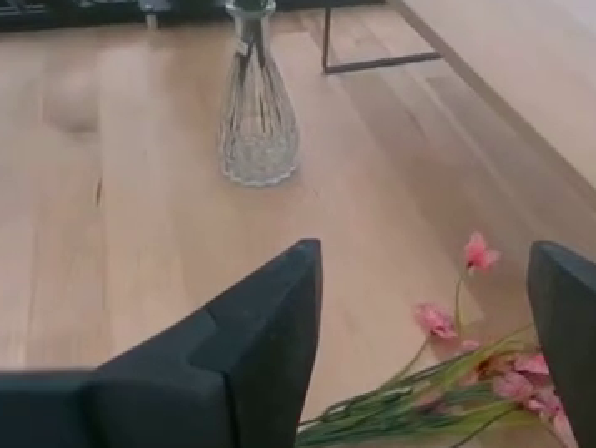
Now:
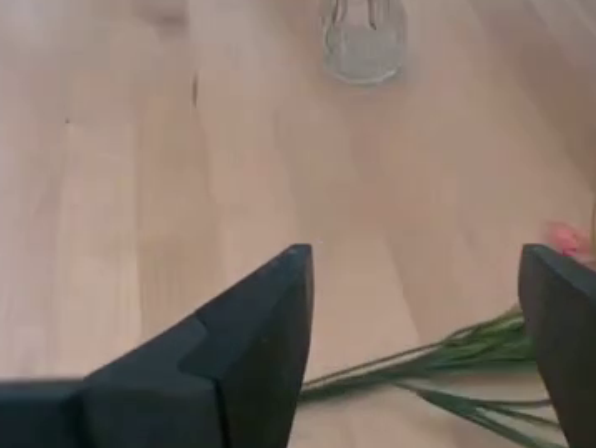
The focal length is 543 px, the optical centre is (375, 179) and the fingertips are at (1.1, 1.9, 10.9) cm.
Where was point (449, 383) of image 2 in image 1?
out of view
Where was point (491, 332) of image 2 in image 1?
[365, 405]
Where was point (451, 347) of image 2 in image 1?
[326, 422]
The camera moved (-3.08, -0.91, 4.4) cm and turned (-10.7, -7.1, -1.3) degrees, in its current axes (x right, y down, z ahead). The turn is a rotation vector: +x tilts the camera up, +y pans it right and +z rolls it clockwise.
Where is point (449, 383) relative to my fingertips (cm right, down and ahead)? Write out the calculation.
Match in image 1: out of view, so can't triangulate
Depth by eye ≈ 27.2 cm
Right of the camera = (x − centre x) × depth / focal length = (449 − 375) × 27.2 / 543 = 3.7 cm
Down from the camera = (y − centre y) × depth / focal length = (383 − 179) × 27.2 / 543 = 10.2 cm
Offset = (right, down, depth) − fingertips = (3.7, 10.2, 27.2) − (1.1, 1.9, 10.9) = (2.6, 8.3, 16.3) cm
Would closing now pinch that exact spot? no
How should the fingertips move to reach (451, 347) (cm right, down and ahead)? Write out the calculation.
Match in image 1: (326, 422)
Lens distortion: small
With the camera's turn undone = (326, 422) rotated by (10.7, 7.1, 1.3) degrees = (391, 307)
Shift in x = 391 − 451 = -60 px
Pixels from centre = 391 − 375 = 16 px
Depth = (focal length × move right − pixels from centre × move ahead) / shift = (543 × (-3.08) − 16 × 4.4) / (-60) = (-1672.44 − 70.4) / (-60) = -1742.84 / (-60) = 29.0 cm
Right of the camera = (x − centre x) × depth / focal length = (451 − 375) × 29.0 / 543 = 4.1 cm
Down from the camera = (y − centre y) × depth / focal length = (347 − 179) × 29.0 / 543 = 9.0 cm
Offset = (right, down, depth) − fingertips = (4.1, 9.0, 29.0) − (1.1, 1.9, 10.9) = (3.0, 7.1, 18.1) cm
Would closing now pinch that exact spot? no
